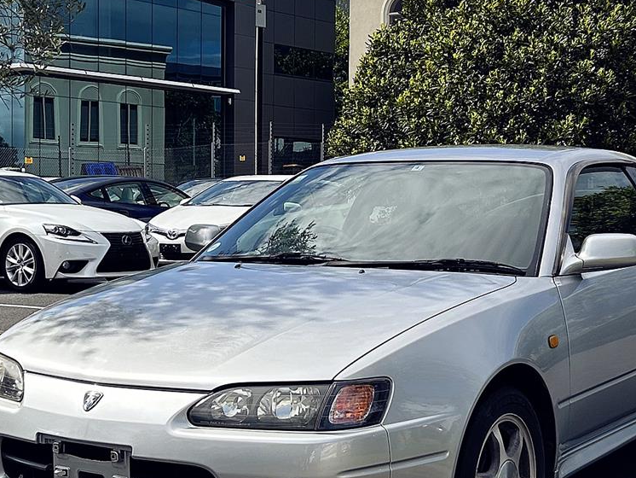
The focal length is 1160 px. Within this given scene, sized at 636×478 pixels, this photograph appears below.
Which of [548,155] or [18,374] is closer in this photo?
[18,374]

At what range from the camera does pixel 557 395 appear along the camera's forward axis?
425 cm

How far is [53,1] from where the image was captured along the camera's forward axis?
7.51 metres

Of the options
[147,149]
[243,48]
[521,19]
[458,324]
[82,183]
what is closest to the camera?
[458,324]

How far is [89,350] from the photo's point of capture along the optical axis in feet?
12.8

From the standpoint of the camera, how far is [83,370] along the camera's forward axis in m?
3.77

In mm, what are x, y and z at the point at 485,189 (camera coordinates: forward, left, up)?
(4961, -718, 210)

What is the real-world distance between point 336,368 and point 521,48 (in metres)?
11.1

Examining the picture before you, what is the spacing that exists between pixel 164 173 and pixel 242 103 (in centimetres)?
1178

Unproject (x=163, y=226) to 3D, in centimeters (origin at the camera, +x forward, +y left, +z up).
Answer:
(1515, 201, 16)

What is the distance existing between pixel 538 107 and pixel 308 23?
4406cm

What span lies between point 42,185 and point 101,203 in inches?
84.8

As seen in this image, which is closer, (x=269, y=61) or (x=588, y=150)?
(x=588, y=150)

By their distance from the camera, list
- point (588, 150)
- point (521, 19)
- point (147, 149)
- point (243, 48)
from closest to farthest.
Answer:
point (588, 150)
point (521, 19)
point (147, 149)
point (243, 48)

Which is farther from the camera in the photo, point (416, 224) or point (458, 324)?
point (416, 224)

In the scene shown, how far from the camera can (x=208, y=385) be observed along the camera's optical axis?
3.56 m

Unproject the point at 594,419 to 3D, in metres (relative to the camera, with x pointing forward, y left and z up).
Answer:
(4.60, -1.11, -0.72)

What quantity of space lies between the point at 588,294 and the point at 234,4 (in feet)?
165

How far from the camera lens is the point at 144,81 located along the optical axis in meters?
47.7

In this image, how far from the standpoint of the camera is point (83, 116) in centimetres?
4568

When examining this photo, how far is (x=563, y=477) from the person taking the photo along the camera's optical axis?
14.3 ft

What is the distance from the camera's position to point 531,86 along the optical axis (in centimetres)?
1383

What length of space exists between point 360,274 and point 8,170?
1225 centimetres
